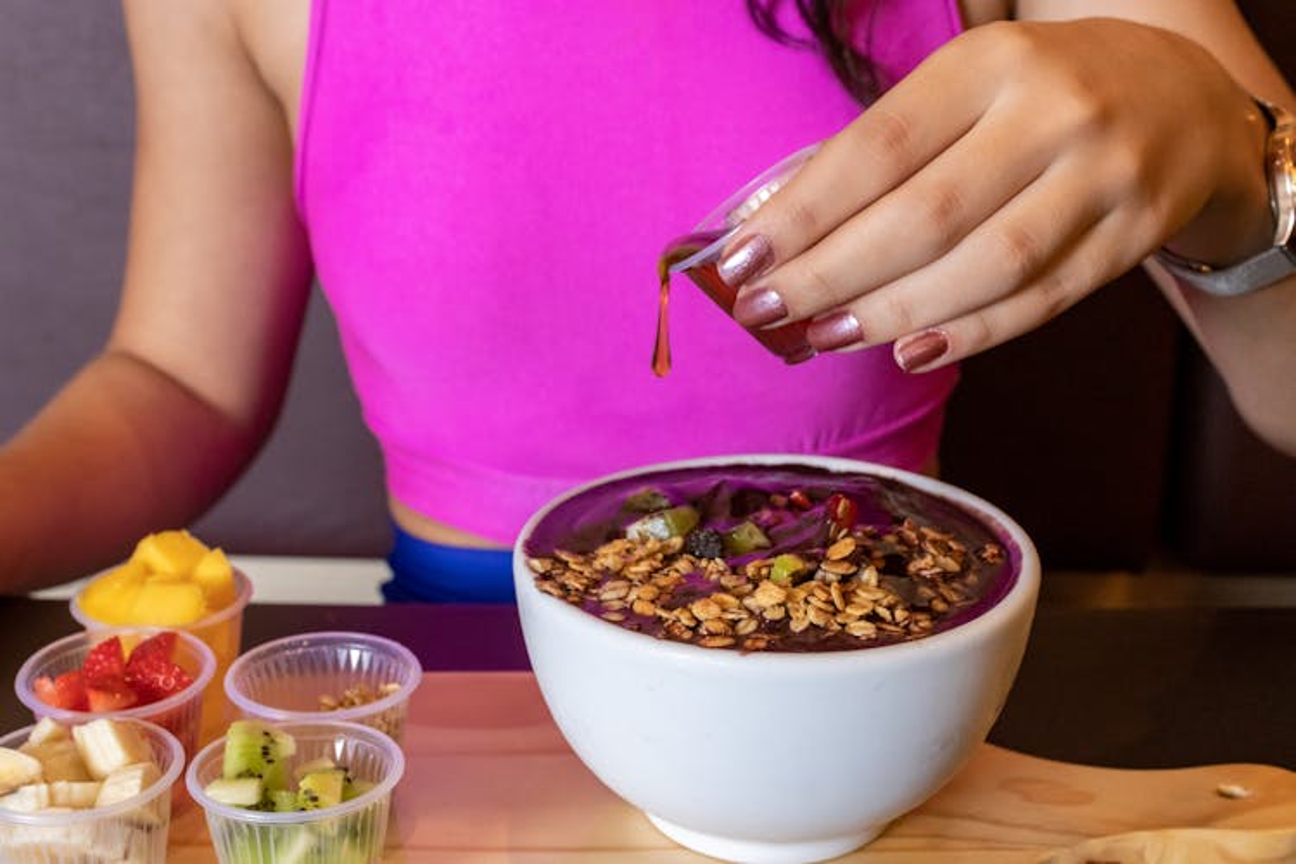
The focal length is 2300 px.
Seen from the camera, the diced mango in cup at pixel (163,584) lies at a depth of 681 mm.
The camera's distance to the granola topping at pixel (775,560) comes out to 596 mm.
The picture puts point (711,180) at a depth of 776 mm.
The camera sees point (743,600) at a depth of 579 mm.
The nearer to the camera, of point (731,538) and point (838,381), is point (731,538).
